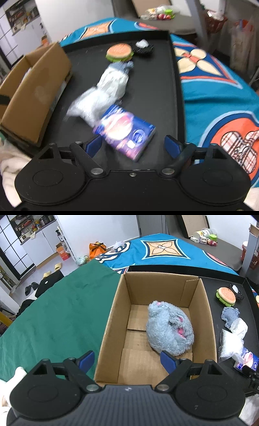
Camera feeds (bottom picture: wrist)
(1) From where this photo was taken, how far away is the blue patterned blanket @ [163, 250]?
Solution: 424 millimeters
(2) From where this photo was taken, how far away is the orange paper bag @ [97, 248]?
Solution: 1088 millimeters
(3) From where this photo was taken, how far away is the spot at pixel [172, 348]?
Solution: 183 millimeters
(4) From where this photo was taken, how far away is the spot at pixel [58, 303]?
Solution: 390 millimeters
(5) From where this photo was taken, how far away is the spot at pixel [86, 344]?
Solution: 285 millimeters
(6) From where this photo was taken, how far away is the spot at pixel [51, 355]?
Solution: 291 millimeters
